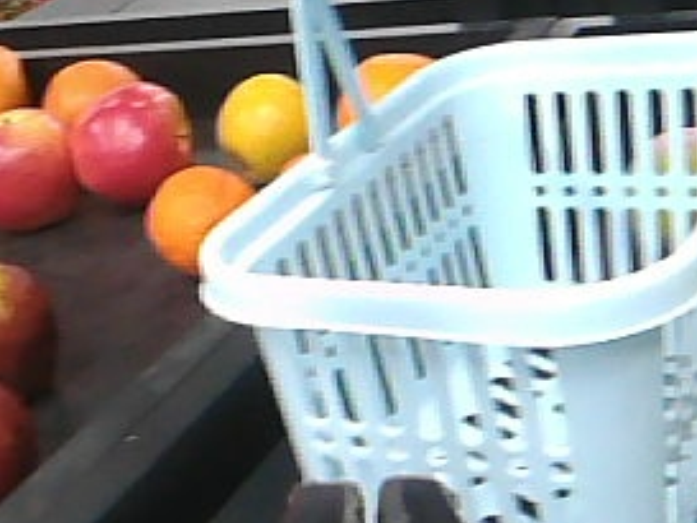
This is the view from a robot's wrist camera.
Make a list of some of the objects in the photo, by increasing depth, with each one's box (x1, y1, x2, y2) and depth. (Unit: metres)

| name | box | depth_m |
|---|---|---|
| orange fruit | [146, 163, 255, 276] | 0.814 |
| yellow lemon | [214, 74, 309, 184] | 0.942 |
| red apple | [69, 82, 194, 207] | 0.948 |
| orange fruit | [43, 59, 140, 128] | 1.069 |

